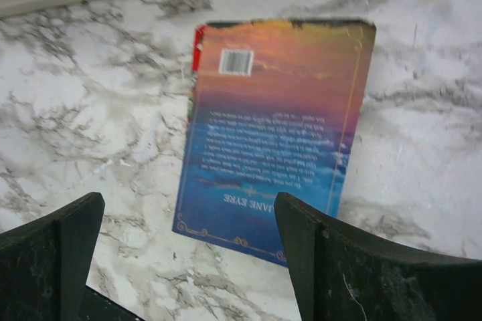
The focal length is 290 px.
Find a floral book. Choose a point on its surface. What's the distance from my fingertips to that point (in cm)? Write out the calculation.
Where the fingertips would meet: pixel (186, 198), depth ≈ 14.9 cm
Floral book: pixel (278, 95), depth ≈ 25.2 cm
Forward = object depth - fingertip depth = 25.2 - 14.9 = 10.3 cm
Right of the fingertips ≈ 7.4 cm
Down from the fingertips ≈ -7.7 cm
Total distance = √(forward² + right² + down²) = √(10.3² + 7.4² + (-7.7)²) = 14.8 cm
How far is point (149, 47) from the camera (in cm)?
35.4
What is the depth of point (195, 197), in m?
0.282
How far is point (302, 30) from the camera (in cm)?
24.0
